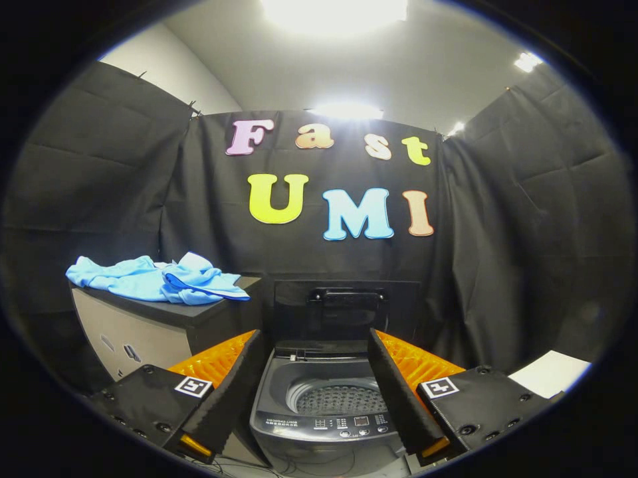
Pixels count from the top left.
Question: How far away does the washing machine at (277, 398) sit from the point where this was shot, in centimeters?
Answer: 31.5 cm

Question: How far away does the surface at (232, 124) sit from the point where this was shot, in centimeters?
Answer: 114.6 cm

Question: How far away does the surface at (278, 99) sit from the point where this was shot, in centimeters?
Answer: 228.3 cm

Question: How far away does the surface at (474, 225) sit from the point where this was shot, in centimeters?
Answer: 91.4 cm

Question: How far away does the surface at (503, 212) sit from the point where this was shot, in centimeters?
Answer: 74.4 cm

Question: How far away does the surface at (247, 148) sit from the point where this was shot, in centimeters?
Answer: 113.4 cm

